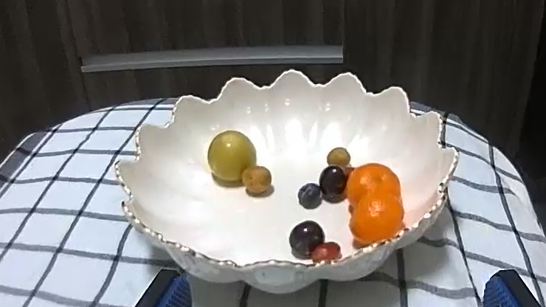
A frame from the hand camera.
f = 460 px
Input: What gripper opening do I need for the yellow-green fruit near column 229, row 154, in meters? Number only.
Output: 0.042
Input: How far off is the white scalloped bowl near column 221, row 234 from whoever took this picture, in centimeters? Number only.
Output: 37.1
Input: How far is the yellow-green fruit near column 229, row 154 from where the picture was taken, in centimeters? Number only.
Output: 41.2
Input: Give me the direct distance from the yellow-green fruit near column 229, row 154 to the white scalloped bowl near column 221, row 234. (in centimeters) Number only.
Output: 7.8
